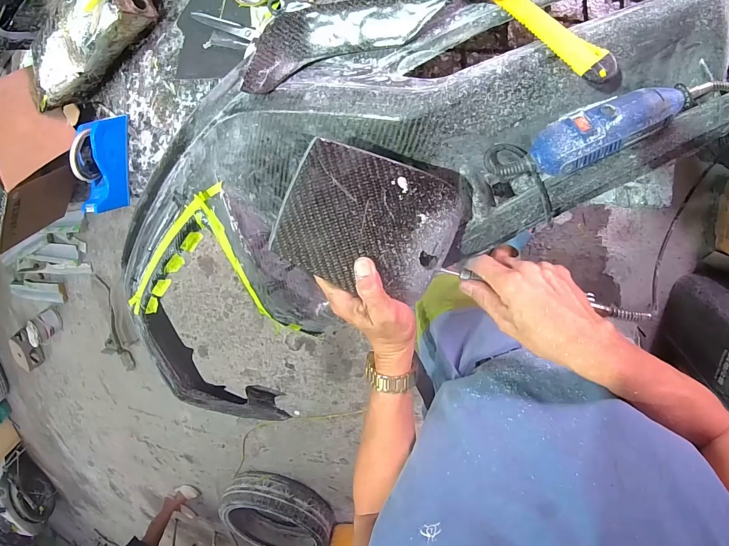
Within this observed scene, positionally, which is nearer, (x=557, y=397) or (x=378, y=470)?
(x=557, y=397)

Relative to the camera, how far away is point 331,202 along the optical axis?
30.5 cm

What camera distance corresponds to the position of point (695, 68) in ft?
0.891

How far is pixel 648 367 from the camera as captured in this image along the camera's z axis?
263 millimetres

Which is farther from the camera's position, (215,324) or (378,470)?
(215,324)

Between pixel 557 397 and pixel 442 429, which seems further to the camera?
pixel 442 429

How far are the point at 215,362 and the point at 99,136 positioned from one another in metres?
1.397

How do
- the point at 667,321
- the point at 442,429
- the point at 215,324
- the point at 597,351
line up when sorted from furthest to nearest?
1. the point at 215,324
2. the point at 667,321
3. the point at 442,429
4. the point at 597,351

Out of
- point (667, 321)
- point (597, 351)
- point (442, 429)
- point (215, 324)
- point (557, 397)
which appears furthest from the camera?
point (215, 324)

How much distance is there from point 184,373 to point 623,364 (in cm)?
76.8

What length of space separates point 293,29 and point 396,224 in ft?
0.731

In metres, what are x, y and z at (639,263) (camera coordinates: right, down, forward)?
(1.083, -0.028, 1.245)

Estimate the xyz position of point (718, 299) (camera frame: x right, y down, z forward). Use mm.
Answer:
(1297, 124, 976)

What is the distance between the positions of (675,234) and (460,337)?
4.476ft

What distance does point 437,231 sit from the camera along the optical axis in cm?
33.9

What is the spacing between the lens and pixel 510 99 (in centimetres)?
29.1

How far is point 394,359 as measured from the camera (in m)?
0.366

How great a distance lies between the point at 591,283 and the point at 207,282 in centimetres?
158.2

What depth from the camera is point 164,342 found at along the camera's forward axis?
0.694 metres

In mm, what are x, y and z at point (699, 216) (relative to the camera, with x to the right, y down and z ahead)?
(1381, -224, 1137)

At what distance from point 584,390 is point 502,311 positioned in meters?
0.115

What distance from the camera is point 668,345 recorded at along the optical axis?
120.6 centimetres

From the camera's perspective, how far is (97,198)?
20.97 inches
